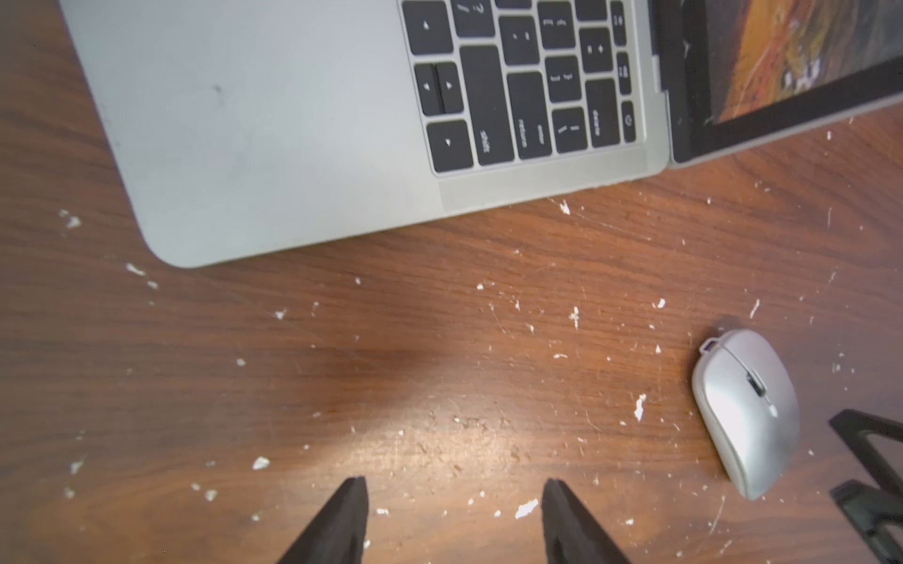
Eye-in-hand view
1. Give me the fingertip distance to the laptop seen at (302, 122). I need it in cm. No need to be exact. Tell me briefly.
The distance from the fingertips to the laptop is 12cm.
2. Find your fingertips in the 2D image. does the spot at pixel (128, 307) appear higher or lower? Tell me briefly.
In the 2D image, the spot at pixel (128, 307) appears higher than the fingertips.
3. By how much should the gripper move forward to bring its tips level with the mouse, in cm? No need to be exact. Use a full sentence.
The forward offset of the mouse from the gripper's fingertips along the gripper's axis is 9cm.
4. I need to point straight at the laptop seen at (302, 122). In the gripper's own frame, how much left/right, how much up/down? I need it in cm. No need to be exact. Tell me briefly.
The gripper should go 5cm to the left and 9cm up.
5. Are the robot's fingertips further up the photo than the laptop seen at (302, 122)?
No.
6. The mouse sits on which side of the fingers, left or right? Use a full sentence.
The lateral correction needed for the mouse is to the right.
